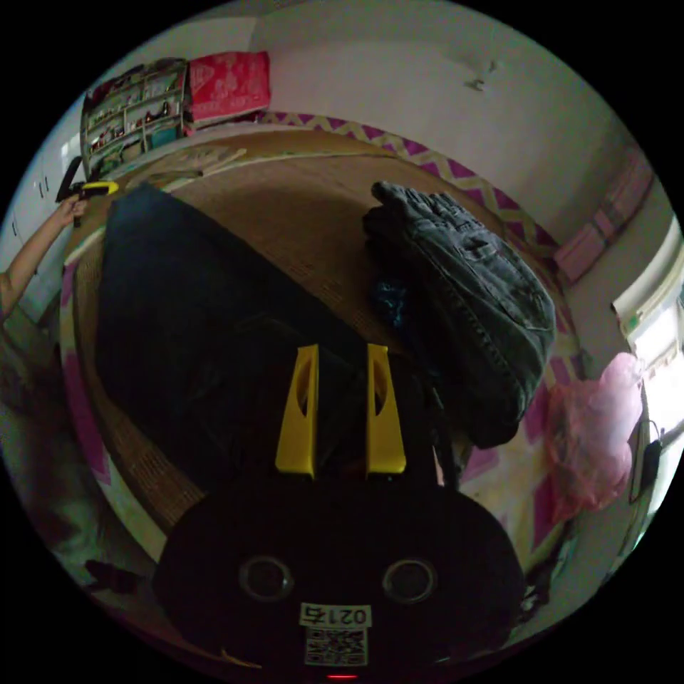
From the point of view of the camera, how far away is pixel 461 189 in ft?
4.266
